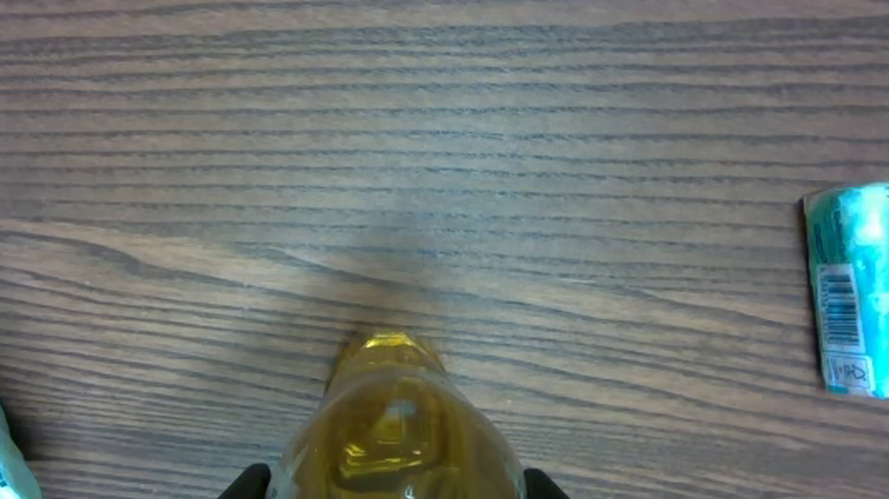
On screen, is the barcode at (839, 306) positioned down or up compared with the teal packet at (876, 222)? down
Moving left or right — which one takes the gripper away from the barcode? left
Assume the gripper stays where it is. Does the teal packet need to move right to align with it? No
